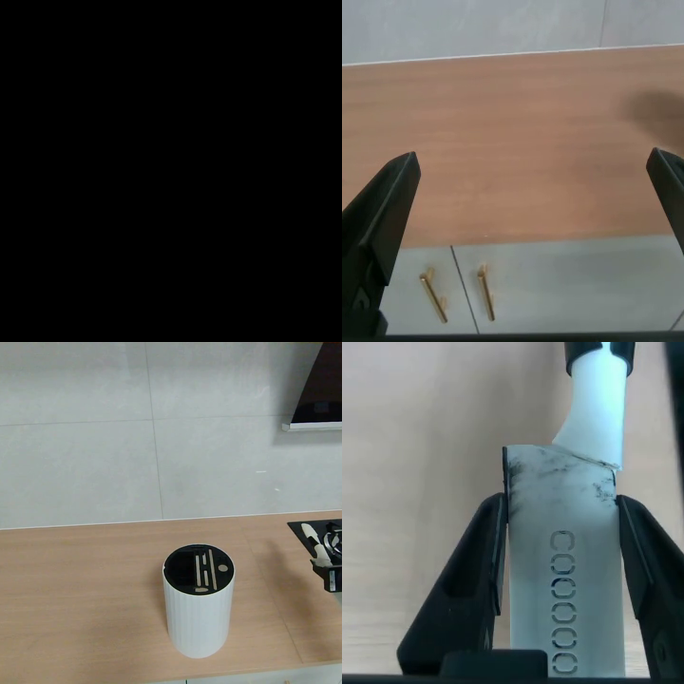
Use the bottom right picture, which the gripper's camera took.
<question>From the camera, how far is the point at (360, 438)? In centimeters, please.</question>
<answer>29.1 centimeters</answer>
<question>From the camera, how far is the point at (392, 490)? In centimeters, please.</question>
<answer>27.0 centimeters</answer>
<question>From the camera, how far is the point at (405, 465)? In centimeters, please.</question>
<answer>27.7 centimeters</answer>
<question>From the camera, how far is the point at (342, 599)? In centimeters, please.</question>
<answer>24.3 centimeters</answer>
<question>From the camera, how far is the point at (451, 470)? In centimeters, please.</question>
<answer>27.2 centimeters</answer>
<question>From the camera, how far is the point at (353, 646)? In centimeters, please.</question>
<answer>23.0 centimeters</answer>
